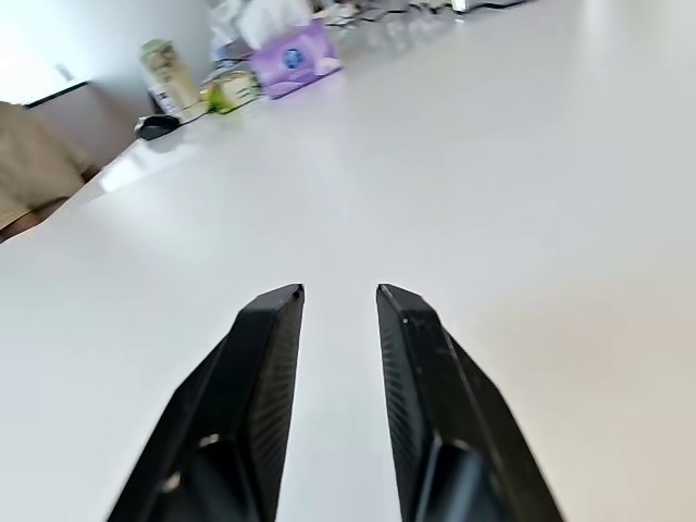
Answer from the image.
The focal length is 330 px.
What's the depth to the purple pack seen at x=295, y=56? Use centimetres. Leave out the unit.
48.6
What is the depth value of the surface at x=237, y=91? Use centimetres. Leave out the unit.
59.5
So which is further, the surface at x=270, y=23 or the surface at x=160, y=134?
surface at x=160, y=134
